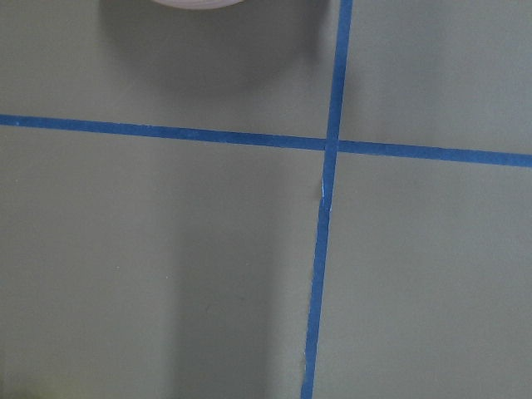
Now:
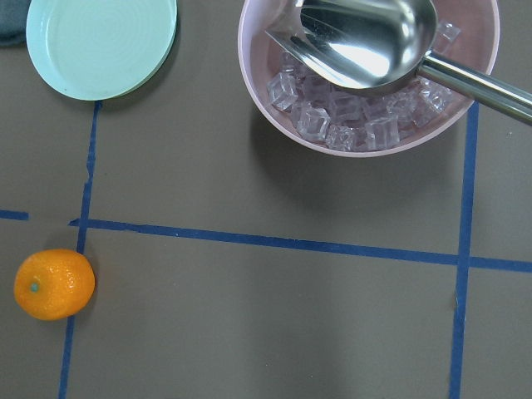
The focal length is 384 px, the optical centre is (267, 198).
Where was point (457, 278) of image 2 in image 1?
[324, 164]
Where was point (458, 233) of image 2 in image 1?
[327, 115]
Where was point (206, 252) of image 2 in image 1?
[50, 143]
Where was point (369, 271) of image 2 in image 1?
[230, 159]
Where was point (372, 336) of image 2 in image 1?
[232, 231]
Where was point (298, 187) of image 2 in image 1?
[152, 64]
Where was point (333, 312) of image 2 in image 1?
[191, 207]
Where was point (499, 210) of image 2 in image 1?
[373, 87]
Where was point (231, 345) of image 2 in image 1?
[80, 246]
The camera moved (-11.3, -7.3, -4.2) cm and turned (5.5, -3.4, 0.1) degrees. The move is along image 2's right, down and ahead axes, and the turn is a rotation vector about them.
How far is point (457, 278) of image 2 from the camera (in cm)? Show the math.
Match in image 1: (324, 164)
Lens distortion: small
Without the rotation = (324, 164) rotated by (-5.5, 3.4, -0.1) degrees = (347, 201)
Disparity in x = 347 - 457 = -110 px
Pixels from centre = 347 - 267 = 80 px
Depth = (focal length * move right - pixels from centre * move ahead) / disparity = (384 * (-11.3) - 80 * (-4.2)) / (-110) = (-4339.2 - (-336)) / (-110) = -4003.2 / (-110) = 36.4 cm
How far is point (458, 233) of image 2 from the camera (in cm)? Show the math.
Match in image 1: (327, 115)
Lens distortion: small
Without the rotation = (327, 115) rotated by (-5.5, 3.4, -0.1) degrees = (349, 152)
Disparity in x = 349 - 458 = -109 px
Pixels from centre = 349 - 267 = 82 px
Depth = (focal length * move right - pixels from centre * move ahead) / disparity = (384 * (-11.3) - 82 * (-4.2)) / (-109) = (-4339.2 - (-344.4)) / (-109) = -3994.8 / (-109) = 36.6 cm
